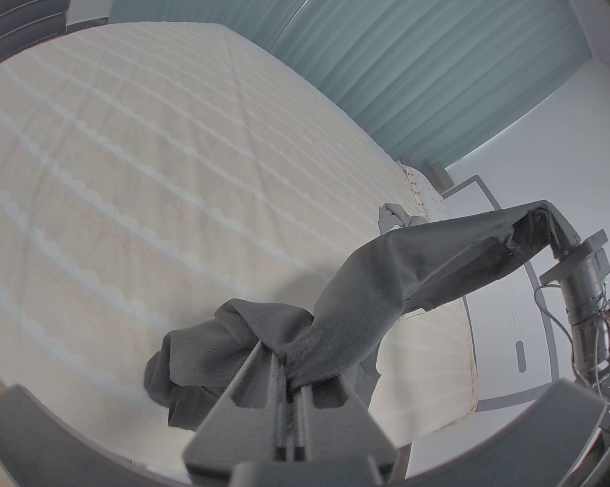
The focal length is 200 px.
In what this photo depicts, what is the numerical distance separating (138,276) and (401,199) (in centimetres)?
98.7

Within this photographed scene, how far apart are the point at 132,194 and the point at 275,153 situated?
292mm

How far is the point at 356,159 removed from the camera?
71.0cm

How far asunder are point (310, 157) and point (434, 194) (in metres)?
1.082

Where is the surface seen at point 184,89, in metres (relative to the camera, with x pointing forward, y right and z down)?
(0.294, -0.250, -0.324)

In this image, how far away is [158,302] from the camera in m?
0.164

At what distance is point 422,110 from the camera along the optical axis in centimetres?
116.9

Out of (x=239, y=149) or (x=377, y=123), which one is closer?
(x=239, y=149)

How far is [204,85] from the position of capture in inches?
13.35

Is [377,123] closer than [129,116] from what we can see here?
No

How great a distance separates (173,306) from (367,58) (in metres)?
1.597

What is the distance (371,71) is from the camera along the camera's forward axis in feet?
3.321

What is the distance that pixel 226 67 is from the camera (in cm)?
43.7

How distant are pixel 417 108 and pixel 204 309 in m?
1.731

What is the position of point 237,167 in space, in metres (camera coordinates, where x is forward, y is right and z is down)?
(0.307, -0.114, -0.129)

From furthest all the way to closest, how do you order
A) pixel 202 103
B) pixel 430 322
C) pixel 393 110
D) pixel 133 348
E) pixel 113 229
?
pixel 393 110 > pixel 430 322 > pixel 202 103 > pixel 113 229 > pixel 133 348

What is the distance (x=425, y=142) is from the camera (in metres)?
1.387

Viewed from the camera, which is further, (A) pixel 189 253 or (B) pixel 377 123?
(B) pixel 377 123

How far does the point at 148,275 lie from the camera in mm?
167

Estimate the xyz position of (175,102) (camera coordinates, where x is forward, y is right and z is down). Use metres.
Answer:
(0.268, -0.242, -0.267)

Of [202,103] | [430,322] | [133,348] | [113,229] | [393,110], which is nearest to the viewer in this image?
[133,348]

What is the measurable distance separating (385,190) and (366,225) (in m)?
0.354

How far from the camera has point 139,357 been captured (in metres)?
0.132
